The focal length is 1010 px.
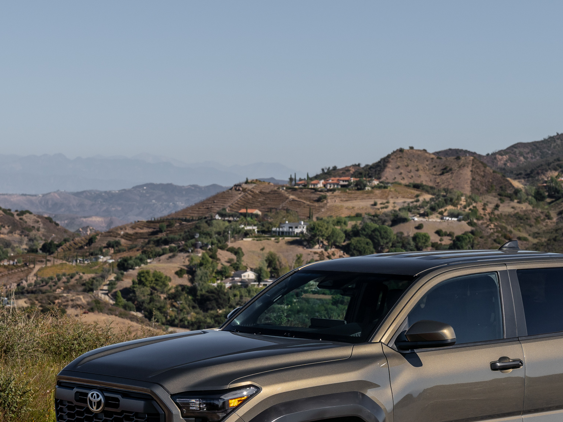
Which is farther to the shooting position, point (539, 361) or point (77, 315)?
point (77, 315)

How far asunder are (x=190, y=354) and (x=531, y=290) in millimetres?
2498

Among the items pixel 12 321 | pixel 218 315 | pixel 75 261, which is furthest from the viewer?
pixel 75 261

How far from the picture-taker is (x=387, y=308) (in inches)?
266

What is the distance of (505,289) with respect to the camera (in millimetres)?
7057

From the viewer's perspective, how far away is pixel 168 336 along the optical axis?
7.46 meters

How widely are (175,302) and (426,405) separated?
36257 millimetres

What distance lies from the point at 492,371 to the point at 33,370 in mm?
6858

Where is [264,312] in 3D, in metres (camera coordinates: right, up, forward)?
(-0.12, -0.76, 7.56)

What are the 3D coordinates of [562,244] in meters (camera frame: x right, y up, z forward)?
(21.98, -2.63, 77.71)

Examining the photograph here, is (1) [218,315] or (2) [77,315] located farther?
(1) [218,315]

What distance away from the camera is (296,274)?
7721mm

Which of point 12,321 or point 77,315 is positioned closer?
point 12,321

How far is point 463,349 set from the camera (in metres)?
6.71

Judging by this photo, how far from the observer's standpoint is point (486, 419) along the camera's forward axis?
668 cm

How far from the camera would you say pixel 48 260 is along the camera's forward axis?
71375 millimetres

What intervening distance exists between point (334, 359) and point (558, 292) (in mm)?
1975

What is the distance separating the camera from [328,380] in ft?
20.5

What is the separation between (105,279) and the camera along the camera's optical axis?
173ft

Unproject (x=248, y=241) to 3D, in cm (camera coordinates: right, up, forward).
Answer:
(-228, -223, 7176)

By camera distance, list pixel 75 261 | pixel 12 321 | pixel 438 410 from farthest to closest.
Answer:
pixel 75 261 → pixel 12 321 → pixel 438 410

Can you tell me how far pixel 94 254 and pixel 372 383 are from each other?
67498 mm

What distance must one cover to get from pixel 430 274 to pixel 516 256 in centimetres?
84
